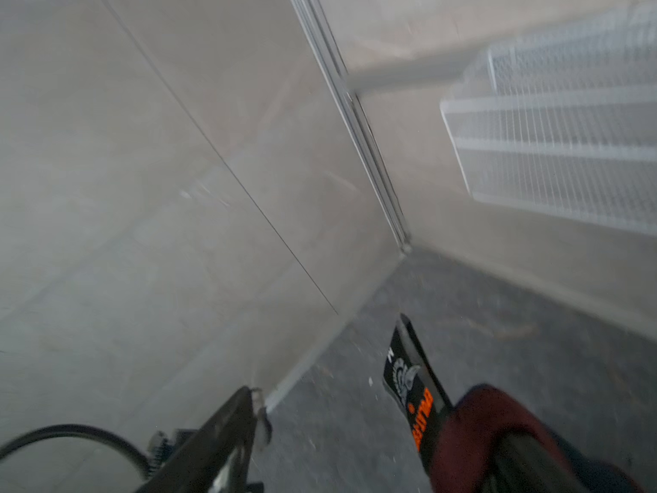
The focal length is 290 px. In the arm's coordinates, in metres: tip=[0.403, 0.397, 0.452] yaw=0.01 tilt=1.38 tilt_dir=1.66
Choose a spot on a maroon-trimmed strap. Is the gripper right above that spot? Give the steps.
Maroon-trimmed strap: pixel (488, 415)
Where the gripper would land: below the picture
Offset right in the picture ≈ 0.037 m
Offset up in the picture ≈ -0.009 m (measured parallel to the ground, though from here the point appears above the landing spot)
Picture right, in the arm's axes = (cos(yaw), sin(yaw)) = (cos(0.01), sin(0.01)) = (1.000, 0.010)
Picture up, in the arm's axes = (-sin(yaw), cos(yaw)) = (-0.010, 1.000)
Move = offset right × picture right + offset up × picture up = 0.037 × (1.000, 0.010) + (-0.009) × (-0.010, 1.000) = (0.037, -0.009) m
Target = tip + move = (0.403, 0.397) + (0.037, -0.009) = (0.440, 0.388) m
Distance to move = √(0.037² + (-0.009)²) = 0.038 m
Lined up (within 0.02 m)? 0.038 ≥ 0.02, so no
